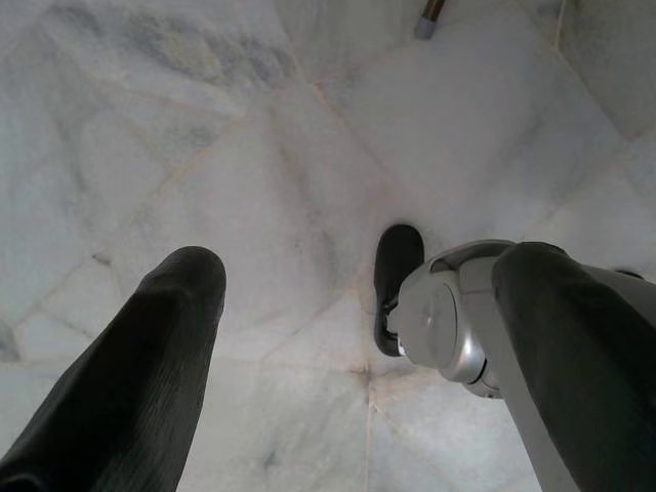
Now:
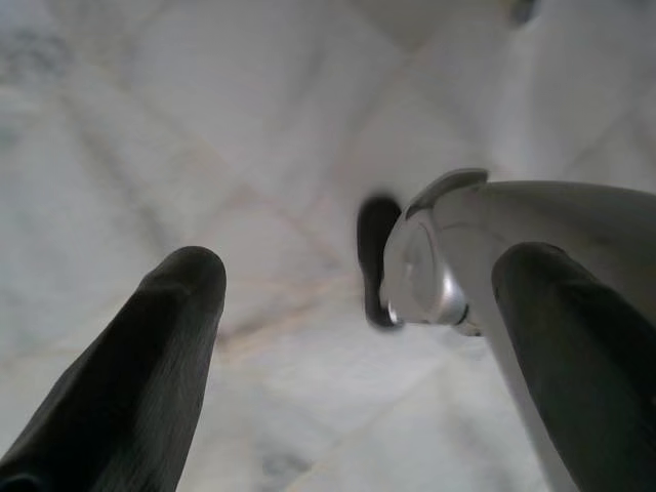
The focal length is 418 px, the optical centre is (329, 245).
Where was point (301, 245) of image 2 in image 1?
hidden
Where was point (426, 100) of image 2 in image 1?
[629, 189]
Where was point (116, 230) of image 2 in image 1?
[290, 246]
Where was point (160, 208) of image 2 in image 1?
[340, 235]
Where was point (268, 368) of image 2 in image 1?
[410, 415]
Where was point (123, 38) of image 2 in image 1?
[346, 65]
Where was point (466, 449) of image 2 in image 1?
out of view
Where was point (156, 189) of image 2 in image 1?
[341, 215]
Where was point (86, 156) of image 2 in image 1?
[279, 168]
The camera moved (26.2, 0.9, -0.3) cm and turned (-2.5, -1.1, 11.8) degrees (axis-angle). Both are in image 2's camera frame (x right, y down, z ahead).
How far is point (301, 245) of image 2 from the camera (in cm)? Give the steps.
In image 1: hidden, so can't triangulate
Depth: about 58.1 cm
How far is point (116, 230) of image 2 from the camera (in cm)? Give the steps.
In image 1: (290, 246)
Lens distortion: small
Corrected for the turn = (290, 246) rotated by (2.5, 1.1, -11.8) degrees = (297, 235)
Disparity in x = 297 - 116 = 181 px
Pixels from centre = 297 - 329 = -32 px
Depth = (focal length * move right - pixels from centre * move ahead) / disparity = (418 * 26.2 - (-32) * (-0.3)) / 181 = (10951.6 - 9.6) / 181 = 10942 / 181 = 60.5 cm
